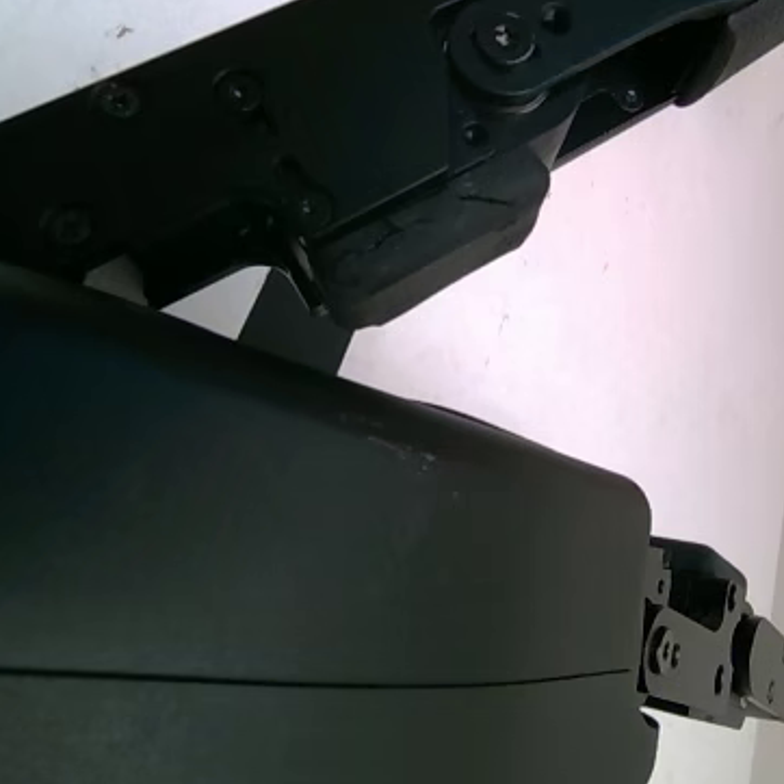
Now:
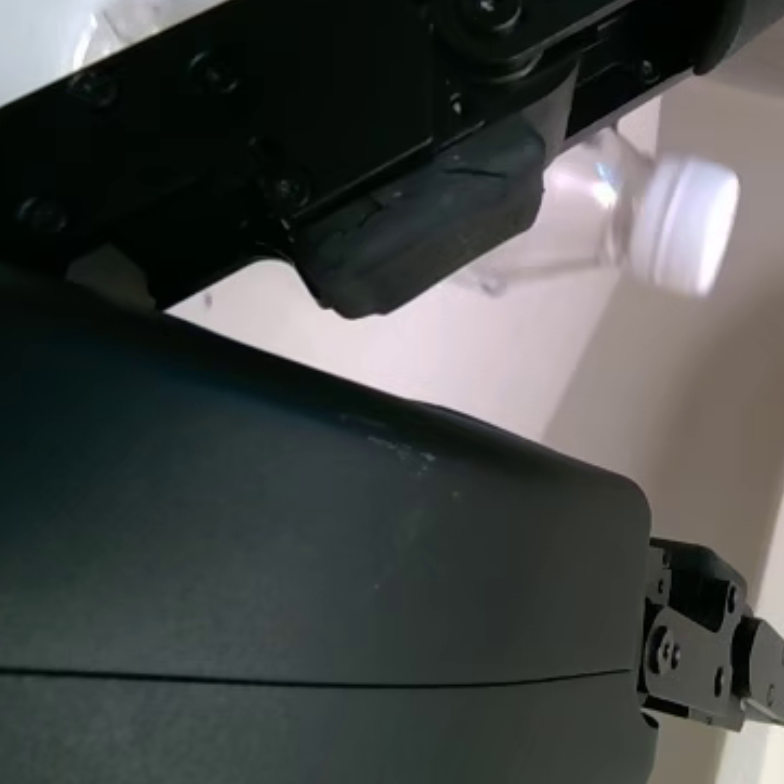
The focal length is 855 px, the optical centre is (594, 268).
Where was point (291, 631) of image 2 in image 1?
on the gripper
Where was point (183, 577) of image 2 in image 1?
on the gripper
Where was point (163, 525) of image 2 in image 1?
on the gripper
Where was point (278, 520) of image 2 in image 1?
on the gripper
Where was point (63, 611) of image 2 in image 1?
on the gripper
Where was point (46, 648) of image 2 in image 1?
on the gripper
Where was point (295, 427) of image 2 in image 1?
on the gripper
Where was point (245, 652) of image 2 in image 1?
on the gripper
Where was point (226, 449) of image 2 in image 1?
on the gripper
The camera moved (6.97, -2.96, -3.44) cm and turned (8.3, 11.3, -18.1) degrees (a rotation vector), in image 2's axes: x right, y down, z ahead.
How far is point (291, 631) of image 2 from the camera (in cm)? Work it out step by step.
Match in image 1: it moves with the camera, so can't triangulate
Depth ≈ 6.1 cm
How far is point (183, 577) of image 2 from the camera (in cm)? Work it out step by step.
Match in image 1: it moves with the camera, so can't triangulate
Depth ≈ 5.5 cm
